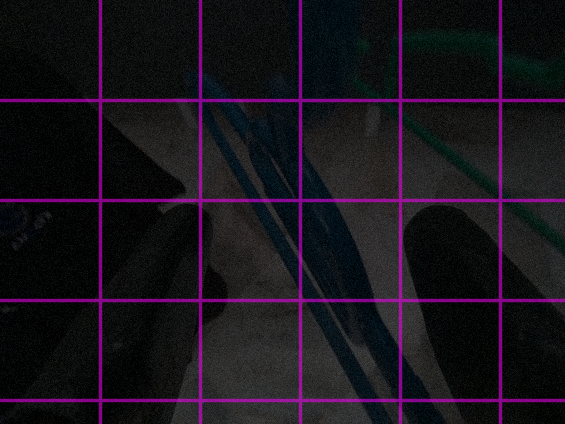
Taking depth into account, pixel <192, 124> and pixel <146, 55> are 0.343 m apart.
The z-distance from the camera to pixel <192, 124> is 1.185 m.
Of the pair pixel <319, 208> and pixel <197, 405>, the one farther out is pixel <197, 405>.
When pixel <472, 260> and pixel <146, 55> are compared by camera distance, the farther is pixel <146, 55>.
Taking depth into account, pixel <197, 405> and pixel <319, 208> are 0.800 m apart.
